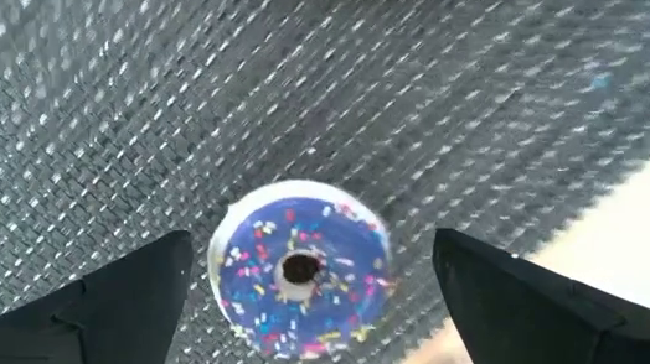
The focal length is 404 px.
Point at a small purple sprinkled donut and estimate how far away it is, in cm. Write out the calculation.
Pixel: (299, 268)
Edges: (208, 269), (387, 269)
Apparent size = 387 - 208 = 179 px
Real size ≈ 4.8 cm
Depth = focal length * real size / apparent size = 404 * 4.8 / 179 = 10.8 cm
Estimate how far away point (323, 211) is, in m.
0.104
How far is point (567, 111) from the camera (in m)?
0.116
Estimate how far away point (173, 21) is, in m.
0.107
